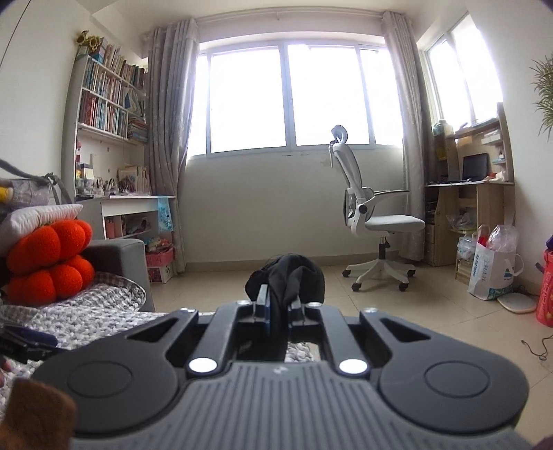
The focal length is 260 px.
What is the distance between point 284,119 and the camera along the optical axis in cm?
228.8

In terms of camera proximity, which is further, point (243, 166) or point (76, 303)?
point (243, 166)

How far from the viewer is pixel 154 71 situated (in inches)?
78.77

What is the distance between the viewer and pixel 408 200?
209.8cm

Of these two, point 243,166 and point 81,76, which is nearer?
point 81,76

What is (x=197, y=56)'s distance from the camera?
2083 millimetres

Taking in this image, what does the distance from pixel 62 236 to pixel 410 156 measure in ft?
8.079

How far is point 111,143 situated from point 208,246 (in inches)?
52.71

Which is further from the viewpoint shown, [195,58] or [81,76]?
[195,58]

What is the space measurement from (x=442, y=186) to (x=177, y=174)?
238.5 centimetres

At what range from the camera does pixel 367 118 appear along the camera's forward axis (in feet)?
7.366

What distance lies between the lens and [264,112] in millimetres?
2291

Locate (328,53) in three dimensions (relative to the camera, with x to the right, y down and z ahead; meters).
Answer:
(0.545, -1.855, 2.201)

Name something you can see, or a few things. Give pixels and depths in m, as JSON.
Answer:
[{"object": "garment", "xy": [287, 277], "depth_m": 0.133}]

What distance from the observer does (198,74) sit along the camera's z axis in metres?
2.220

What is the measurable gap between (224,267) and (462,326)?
2017 mm

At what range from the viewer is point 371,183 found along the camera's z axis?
90.11 inches

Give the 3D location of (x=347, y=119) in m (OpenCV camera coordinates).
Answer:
(0.686, -1.073, 2.268)
